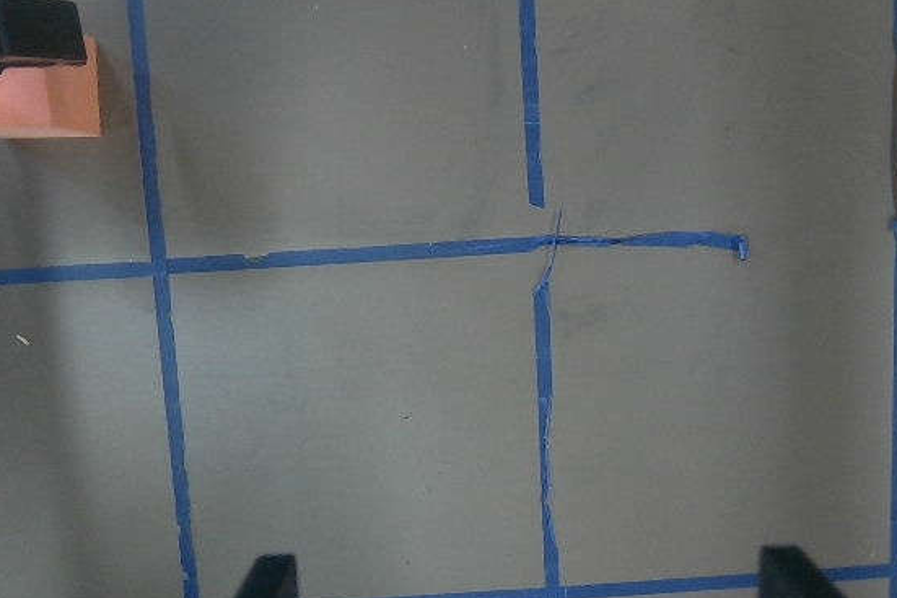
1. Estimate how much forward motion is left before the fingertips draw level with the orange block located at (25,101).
Roughly 26.5 centimeters.
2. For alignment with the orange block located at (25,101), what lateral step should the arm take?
25.6 centimeters left to line up with the orange block located at (25,101).
